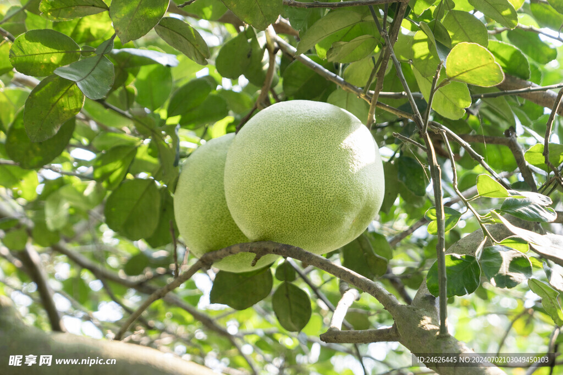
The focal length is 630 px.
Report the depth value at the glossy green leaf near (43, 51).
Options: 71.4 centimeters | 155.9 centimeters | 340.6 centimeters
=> 71.4 centimeters
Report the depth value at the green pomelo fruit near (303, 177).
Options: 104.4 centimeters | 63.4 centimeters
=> 63.4 centimeters
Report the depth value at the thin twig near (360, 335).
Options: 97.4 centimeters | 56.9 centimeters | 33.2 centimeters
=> 56.9 centimeters
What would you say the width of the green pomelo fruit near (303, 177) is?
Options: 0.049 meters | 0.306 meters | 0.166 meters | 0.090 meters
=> 0.166 meters
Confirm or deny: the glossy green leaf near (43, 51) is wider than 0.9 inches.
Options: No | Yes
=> Yes
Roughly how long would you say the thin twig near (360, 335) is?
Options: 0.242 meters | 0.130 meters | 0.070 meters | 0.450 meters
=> 0.070 meters
